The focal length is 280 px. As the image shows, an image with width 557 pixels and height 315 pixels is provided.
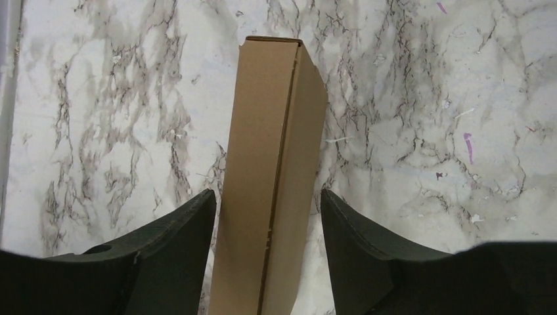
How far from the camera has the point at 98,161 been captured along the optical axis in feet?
1.071

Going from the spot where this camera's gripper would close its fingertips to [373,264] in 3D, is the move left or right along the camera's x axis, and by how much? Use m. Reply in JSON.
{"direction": "right", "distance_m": 0.029}

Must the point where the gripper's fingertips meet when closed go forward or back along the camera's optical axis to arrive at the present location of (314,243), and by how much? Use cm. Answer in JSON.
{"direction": "forward", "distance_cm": 12.2}

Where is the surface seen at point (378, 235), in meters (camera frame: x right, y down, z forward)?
(0.029, 0.023, 0.086)

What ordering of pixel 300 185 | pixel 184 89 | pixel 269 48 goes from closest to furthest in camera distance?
pixel 269 48 < pixel 300 185 < pixel 184 89

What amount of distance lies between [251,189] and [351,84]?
165mm

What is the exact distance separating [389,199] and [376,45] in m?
0.139

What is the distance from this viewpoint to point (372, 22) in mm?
255

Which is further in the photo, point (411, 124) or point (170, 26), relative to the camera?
point (170, 26)

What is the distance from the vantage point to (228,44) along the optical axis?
0.287 m

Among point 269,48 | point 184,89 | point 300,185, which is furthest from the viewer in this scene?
point 184,89

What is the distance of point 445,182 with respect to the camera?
24.5 centimetres

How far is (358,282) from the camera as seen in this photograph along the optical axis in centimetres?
8.0

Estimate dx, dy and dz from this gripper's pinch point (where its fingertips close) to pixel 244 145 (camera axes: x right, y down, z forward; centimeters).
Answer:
(-1.1, -2.7, -0.6)

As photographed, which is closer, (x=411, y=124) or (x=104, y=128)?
(x=411, y=124)

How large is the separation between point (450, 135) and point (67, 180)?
415 mm

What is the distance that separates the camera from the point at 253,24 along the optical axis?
0.281 m

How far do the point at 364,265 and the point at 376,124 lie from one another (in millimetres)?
203

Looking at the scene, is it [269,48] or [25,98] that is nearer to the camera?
[269,48]

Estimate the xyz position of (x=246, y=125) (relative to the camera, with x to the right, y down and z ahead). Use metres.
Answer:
(-0.017, -0.018, 0.143)

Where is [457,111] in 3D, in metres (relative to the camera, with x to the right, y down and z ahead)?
(0.151, -0.042, 0.241)

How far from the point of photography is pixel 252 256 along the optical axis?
0.144 metres

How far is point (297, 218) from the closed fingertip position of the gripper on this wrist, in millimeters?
60

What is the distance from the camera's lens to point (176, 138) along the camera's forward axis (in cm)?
30.3

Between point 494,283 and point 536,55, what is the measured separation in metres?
0.282

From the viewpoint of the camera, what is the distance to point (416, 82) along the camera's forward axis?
24.8 cm

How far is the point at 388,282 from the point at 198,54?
0.294 metres
